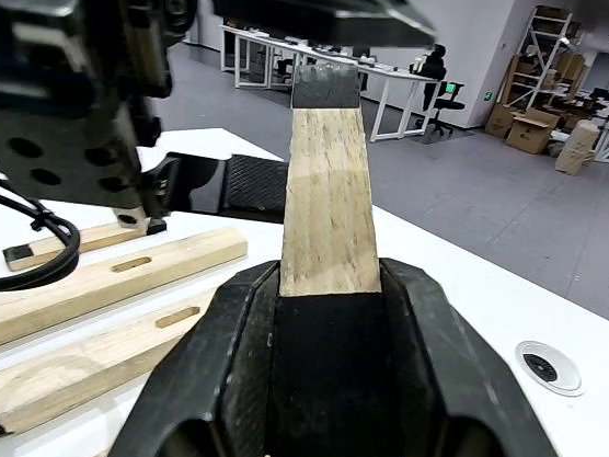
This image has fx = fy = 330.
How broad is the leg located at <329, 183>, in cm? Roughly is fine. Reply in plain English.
A gripper closing on the leg located at <329, 183> needs an opening of about 3 centimetres.
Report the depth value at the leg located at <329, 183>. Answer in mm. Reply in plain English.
The camera sees the leg located at <329, 183> at a depth of 109 millimetres.
